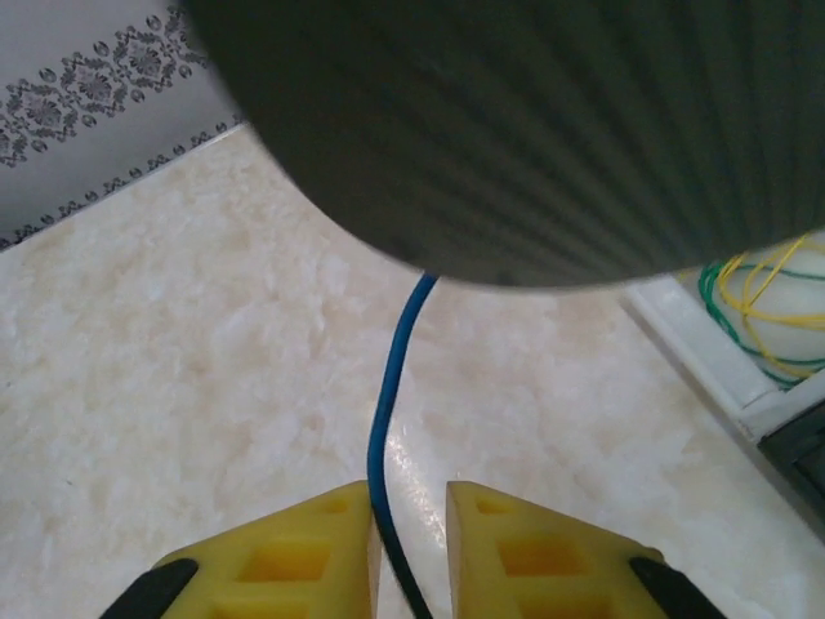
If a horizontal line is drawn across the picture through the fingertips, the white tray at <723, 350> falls above it.
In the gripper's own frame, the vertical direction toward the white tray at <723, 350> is down.
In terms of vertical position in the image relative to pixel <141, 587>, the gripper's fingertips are further up.
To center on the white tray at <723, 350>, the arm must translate right.
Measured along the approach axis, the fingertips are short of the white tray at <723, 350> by 17 cm.
